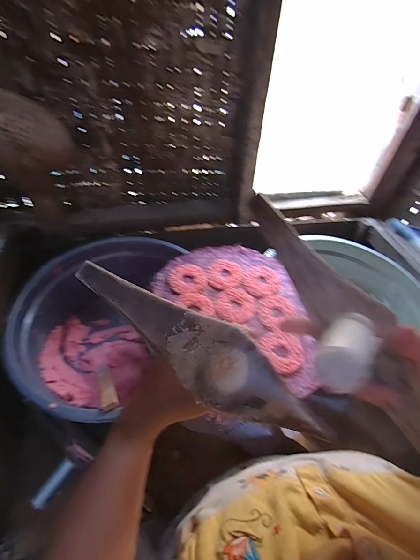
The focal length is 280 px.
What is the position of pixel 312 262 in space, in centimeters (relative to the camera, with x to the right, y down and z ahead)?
(9.8, -1.6, 26.4)

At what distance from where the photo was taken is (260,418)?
23.5 cm

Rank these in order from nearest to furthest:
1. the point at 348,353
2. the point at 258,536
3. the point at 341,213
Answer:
1. the point at 348,353
2. the point at 258,536
3. the point at 341,213

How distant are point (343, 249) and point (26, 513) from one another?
0.876 meters

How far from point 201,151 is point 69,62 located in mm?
346

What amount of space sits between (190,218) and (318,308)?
2.356 feet

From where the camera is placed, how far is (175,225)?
3.050 ft

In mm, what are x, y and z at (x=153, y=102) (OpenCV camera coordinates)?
(-135, -427, 665)

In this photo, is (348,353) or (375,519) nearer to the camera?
(348,353)

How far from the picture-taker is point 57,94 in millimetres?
613

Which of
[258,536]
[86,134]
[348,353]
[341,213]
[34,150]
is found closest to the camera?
[348,353]

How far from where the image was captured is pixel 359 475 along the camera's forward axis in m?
0.286

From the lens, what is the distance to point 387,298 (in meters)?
0.718

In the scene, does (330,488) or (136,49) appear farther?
(136,49)

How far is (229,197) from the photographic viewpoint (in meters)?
0.876

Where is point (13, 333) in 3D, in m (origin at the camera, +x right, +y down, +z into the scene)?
(-0.356, 0.097, 0.502)

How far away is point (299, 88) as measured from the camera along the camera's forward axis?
3.958 ft

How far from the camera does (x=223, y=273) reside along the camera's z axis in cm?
61.9

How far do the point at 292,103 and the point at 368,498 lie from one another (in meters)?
1.429

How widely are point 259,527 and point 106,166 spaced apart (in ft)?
2.648

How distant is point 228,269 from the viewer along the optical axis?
2.050 ft

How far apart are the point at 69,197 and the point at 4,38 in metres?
0.349

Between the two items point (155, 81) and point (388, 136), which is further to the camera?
point (388, 136)
